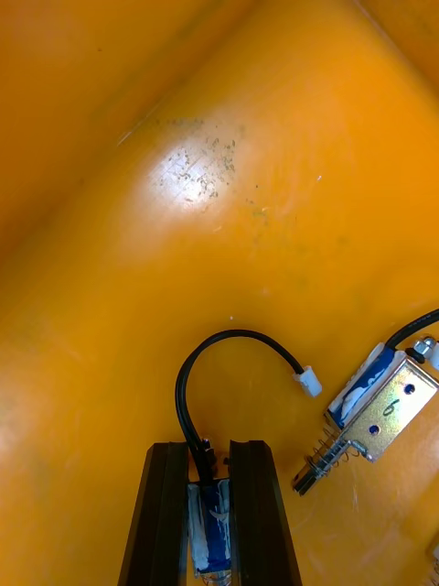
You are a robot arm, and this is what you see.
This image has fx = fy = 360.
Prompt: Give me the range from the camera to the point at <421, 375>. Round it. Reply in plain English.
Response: Estimated at 10cm.

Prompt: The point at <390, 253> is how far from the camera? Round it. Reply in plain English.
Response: It's 11cm away.

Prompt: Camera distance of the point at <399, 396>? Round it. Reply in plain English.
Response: It's about 10cm away.

